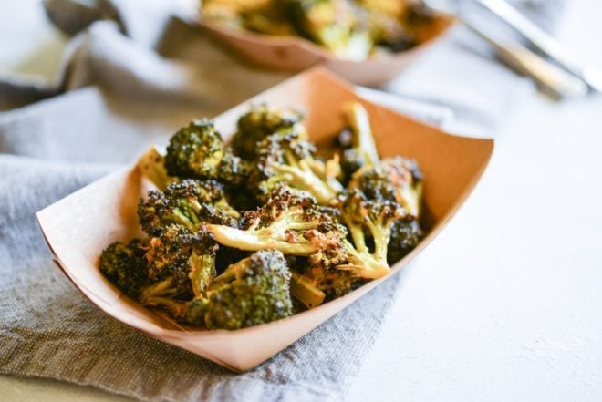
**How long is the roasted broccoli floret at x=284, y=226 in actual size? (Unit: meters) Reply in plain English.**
End to end, the roasted broccoli floret at x=284, y=226 spans about 0.047 m.

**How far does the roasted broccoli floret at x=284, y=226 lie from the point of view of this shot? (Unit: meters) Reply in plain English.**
The distance between the lens and the roasted broccoli floret at x=284, y=226 is 0.321 m.

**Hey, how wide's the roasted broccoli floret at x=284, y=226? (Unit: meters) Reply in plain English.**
Width-wise, the roasted broccoli floret at x=284, y=226 comes in at 0.024 m.

